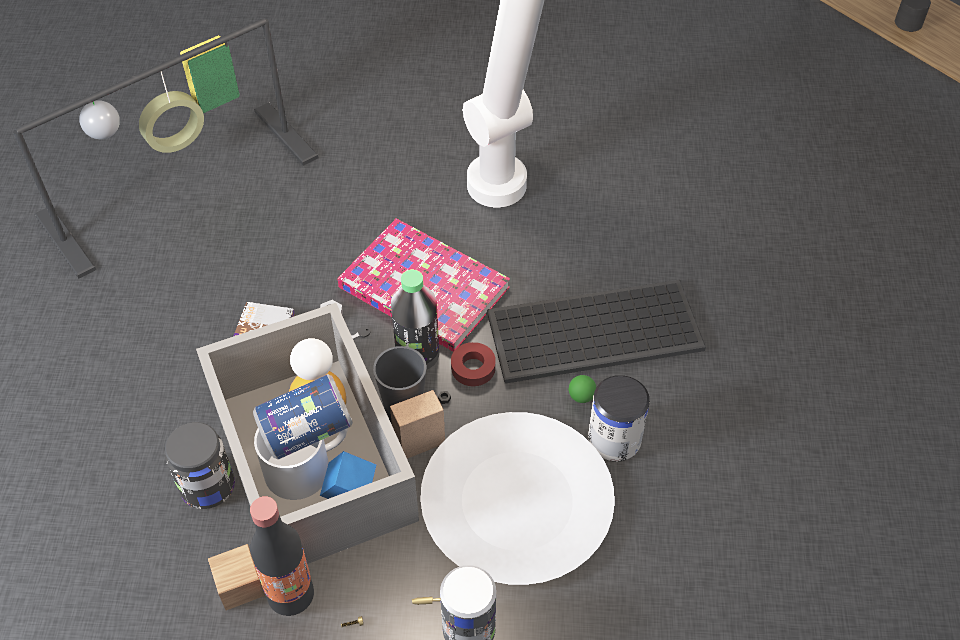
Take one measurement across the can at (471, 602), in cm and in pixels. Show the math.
Physical size: about 6.3 cm
Edges: (441, 602), (495, 602)
Apparent size = 495 - 441 = 54 px
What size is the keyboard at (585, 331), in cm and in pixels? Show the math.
Physical size: about 29.8 cm
Edges: (495, 346), (692, 314)
Apparent size = sqrt((692 - 495)^2 + (346 - 314)^2) = 200 px
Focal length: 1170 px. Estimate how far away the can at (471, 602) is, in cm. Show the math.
Distance = focal length * physical size / apparent size = 1170 * 6.3 / 54 = 136.5 cm
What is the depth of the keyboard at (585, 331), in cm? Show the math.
Distance = focal length * physical size / apparent size = 1170 * 29.8 / 200 = 174.3 cm
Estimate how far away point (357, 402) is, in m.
1.656
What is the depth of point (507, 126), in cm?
176.5
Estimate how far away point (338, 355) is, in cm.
168.7
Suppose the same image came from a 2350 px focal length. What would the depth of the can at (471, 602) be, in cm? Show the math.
Distance = focal length * physical size / apparent size = 2350 * 6.3 / 54 = 274.2 cm
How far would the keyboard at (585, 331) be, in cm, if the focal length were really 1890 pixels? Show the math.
Distance = focal length * physical size / apparent size = 1890 * 29.8 / 200 = 281.6 cm
